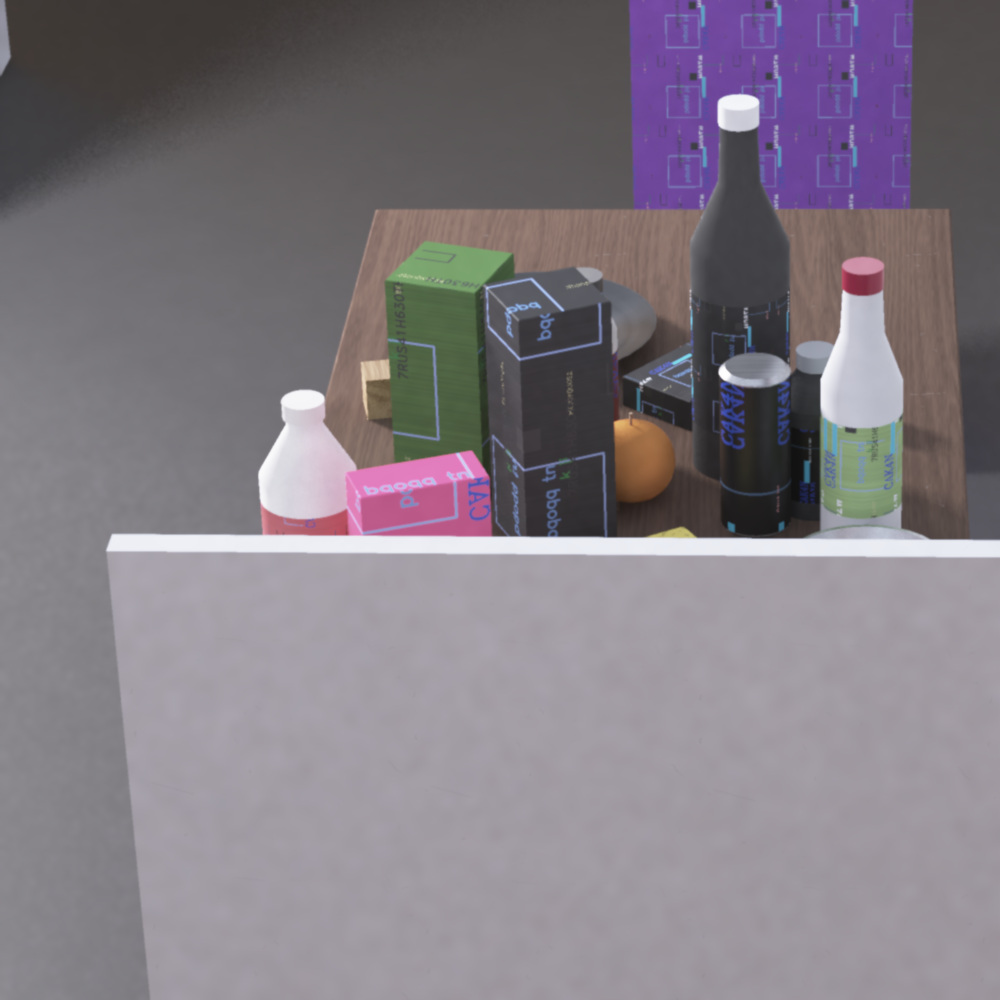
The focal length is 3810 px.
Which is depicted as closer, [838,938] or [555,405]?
[838,938]

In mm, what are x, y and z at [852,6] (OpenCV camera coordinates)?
(384, -538, 4157)

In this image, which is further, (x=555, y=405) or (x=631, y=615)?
(x=555, y=405)

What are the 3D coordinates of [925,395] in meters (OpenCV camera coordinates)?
(0.343, -0.084, 3.071)

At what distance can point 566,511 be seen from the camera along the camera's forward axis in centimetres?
285.0

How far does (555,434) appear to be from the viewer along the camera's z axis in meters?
2.816

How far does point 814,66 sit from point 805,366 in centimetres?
140.0

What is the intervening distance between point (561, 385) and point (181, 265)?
2.276 meters

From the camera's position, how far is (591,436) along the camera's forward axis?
9.281 feet

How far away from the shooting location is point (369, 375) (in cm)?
306.1

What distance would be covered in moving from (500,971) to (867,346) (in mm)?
627

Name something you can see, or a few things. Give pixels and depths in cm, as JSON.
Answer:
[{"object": "bottle", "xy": [735, 275], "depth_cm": 286.7}]

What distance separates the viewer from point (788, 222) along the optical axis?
338.0 cm

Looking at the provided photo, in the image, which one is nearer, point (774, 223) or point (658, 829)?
point (658, 829)

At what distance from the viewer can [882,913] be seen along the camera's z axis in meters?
2.313

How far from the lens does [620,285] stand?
3229 millimetres

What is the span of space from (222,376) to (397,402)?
71.59 inches

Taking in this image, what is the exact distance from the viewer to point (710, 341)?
290.3 centimetres
